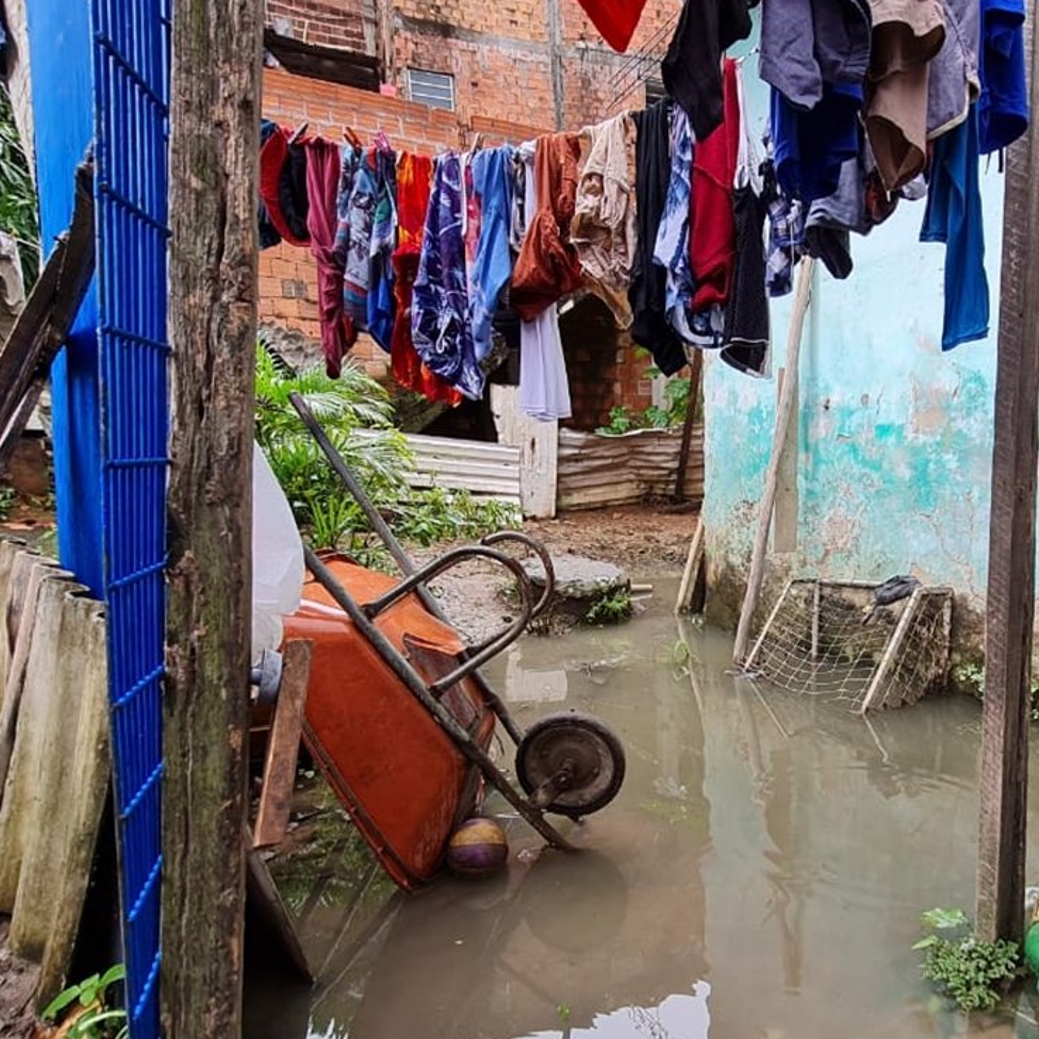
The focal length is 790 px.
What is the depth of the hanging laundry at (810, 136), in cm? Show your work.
Endpoints: (829, 88), (828, 196)
True size ≈ 27.9 cm
Apparent size = √((829 − 828)² + (196 − 88)²) = 108 px
Depth = focal length × true size / apparent size = 790 × 27.9 / 108 = 204.1 cm
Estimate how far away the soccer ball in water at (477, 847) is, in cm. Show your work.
Endpoints: (447, 848), (509, 848)
True size ≈ 23.9 cm
Apparent size = 509 − 447 = 62 px
Depth = focal length × true size / apparent size = 790 × 23.9 / 62 = 304.5 cm
